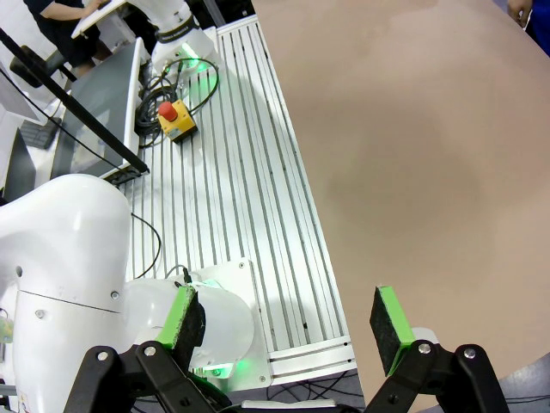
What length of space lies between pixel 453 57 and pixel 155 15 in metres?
0.736

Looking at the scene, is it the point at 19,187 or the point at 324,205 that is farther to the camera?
the point at 19,187

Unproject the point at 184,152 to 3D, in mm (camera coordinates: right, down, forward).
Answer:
(-235, -146, 746)

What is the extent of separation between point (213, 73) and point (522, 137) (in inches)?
31.32

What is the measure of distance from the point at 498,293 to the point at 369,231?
0.199m

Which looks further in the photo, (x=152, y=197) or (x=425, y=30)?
(x=152, y=197)

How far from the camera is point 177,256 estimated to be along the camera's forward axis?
63.6 cm

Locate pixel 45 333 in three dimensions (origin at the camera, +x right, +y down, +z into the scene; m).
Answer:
(-0.193, 0.102, 0.191)

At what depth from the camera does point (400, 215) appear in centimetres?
39.7

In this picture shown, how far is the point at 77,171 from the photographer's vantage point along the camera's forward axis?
784 millimetres

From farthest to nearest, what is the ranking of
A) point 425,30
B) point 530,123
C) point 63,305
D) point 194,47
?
point 194,47 → point 425,30 → point 530,123 → point 63,305

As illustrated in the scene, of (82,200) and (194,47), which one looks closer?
(82,200)

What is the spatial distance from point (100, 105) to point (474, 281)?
109.0 cm

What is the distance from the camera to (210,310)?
1.389ft

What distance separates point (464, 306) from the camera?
328mm

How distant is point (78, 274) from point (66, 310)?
0.034m

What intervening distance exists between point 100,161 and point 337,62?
26.19 inches

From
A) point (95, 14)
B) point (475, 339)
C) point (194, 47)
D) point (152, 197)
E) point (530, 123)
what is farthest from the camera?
point (95, 14)

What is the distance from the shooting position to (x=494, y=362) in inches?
11.32

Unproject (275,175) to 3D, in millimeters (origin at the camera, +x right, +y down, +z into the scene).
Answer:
(-5, -75, 649)

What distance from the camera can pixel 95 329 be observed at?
0.234 metres

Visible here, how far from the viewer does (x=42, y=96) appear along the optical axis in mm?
2049

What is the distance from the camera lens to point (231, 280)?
57.0 centimetres
